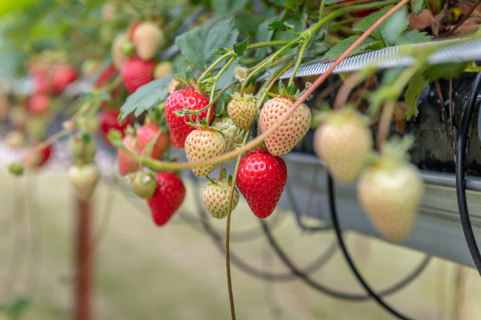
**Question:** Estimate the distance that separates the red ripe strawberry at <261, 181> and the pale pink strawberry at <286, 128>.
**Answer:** 0.052 metres

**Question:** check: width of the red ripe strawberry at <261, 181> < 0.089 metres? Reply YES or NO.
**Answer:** YES

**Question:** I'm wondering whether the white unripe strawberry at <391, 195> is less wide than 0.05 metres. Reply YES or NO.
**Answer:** YES

